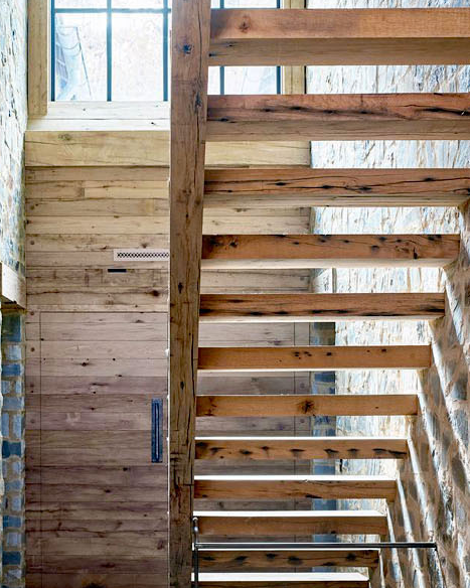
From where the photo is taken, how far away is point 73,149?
6.49 m

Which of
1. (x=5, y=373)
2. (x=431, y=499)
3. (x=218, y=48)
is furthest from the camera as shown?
(x=5, y=373)

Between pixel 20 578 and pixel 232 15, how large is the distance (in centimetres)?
438

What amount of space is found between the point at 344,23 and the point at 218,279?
13.7 ft

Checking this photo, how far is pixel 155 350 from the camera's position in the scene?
648cm

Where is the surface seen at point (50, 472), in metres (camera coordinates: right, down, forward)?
(-1.11, 1.07, 6.46)

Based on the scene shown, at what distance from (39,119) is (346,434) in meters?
2.74

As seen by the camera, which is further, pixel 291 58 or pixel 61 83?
pixel 61 83

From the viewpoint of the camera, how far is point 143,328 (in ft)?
21.3

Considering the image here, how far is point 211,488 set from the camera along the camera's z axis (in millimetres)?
4291

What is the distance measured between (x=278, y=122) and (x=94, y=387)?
368 cm

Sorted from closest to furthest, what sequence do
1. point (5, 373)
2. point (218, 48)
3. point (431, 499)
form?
point (218, 48), point (431, 499), point (5, 373)

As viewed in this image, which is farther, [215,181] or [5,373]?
[5,373]

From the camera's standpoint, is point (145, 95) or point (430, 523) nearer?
point (430, 523)

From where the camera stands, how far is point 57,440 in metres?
6.46

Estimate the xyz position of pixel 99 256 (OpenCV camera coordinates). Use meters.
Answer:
(-0.83, -0.23, 6.50)

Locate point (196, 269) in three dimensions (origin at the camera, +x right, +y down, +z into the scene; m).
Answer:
(-0.12, -0.08, 3.40)

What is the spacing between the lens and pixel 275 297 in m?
3.68

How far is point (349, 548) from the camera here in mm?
3782

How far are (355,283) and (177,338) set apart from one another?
1.92m

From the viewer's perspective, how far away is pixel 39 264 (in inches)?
256

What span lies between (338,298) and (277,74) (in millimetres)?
3588

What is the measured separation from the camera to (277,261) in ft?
11.7
